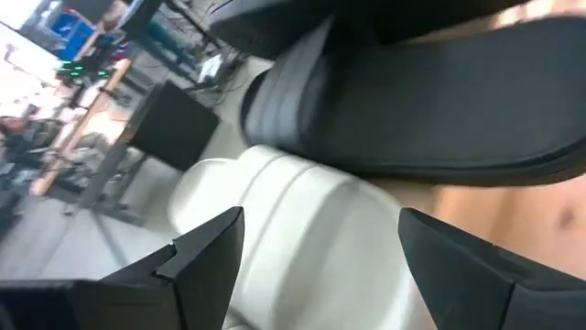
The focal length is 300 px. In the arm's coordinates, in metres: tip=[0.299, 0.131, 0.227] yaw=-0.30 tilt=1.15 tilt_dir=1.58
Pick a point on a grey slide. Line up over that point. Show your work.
Grey slide: pixel (302, 230)
Going straight down, the gripper lands at: (381, 267)
Error right in the image ≈ -0.025 m
Error up in the image ≈ 0.014 m
Image right, in the arm's axes = (cos(yaw), sin(yaw)) = (cos(-0.30), sin(-0.30)) = (0.955, -0.296)
Image up, in the arm's axes = (-sin(yaw), cos(yaw)) = (0.296, 0.955)
Move = error right × image right + error up × image up = -0.025 × (0.955, -0.296) + 0.014 × (0.296, 0.955) = (-0.020, 0.021) m
Target = tip + move = (0.299, 0.131) + (-0.020, 0.021) = (0.279, 0.152) m
Distance to move = √((-0.020)² + 0.021²) = 0.029 m
Lined up before the move (within 0.02 m)? 0.029 ≥ 0.02, so no
